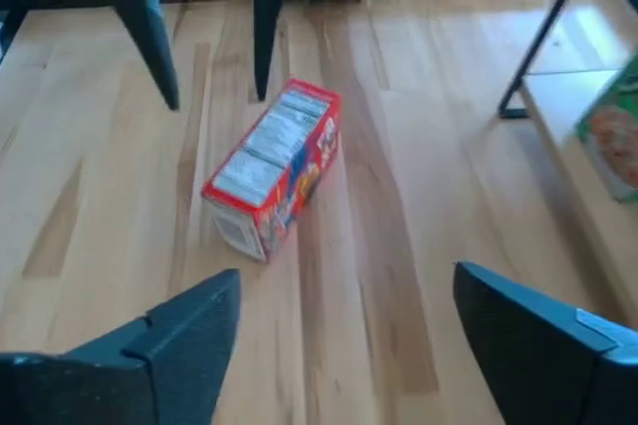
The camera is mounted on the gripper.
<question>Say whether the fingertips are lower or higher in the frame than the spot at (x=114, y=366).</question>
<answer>Higher.</answer>
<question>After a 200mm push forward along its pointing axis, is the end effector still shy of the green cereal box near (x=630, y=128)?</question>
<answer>No.</answer>
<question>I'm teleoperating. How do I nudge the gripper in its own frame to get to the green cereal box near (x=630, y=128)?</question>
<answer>19.5cm to the right, 2.1cm up, 15.5cm forward.</answer>
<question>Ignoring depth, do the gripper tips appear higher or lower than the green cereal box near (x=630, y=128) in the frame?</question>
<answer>Lower.</answer>
